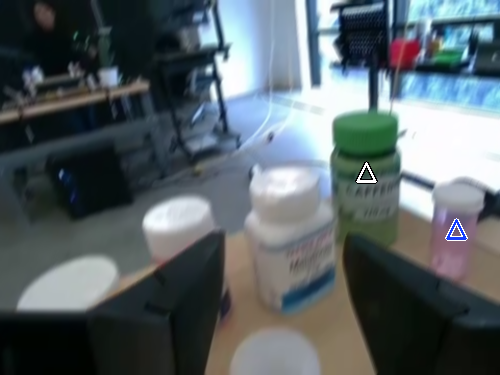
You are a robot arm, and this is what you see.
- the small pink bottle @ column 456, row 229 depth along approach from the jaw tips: 3.3 in.
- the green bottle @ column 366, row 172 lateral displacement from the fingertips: Right by 2.5 in.
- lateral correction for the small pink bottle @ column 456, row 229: Right by 4.3 in.
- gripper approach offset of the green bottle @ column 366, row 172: 4.9 in.
